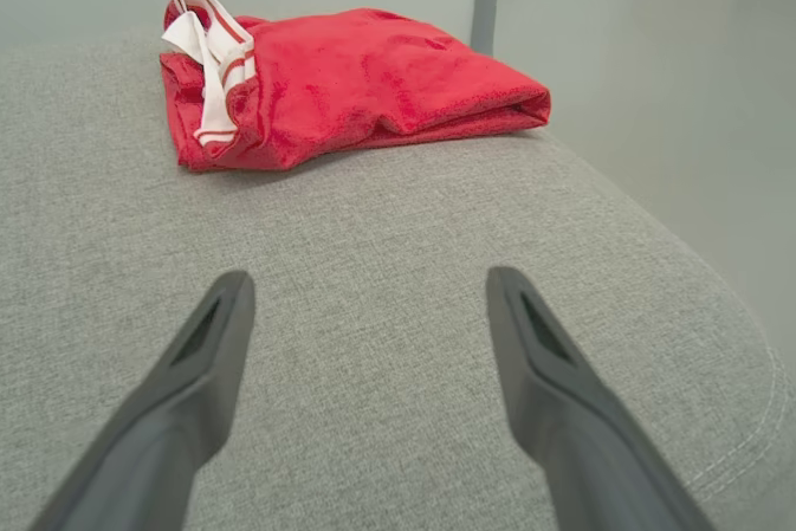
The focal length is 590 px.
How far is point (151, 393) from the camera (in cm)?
8.0
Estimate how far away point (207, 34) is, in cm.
34.7
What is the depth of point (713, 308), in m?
0.251
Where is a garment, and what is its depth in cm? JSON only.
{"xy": [293, 90], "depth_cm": 31.6}
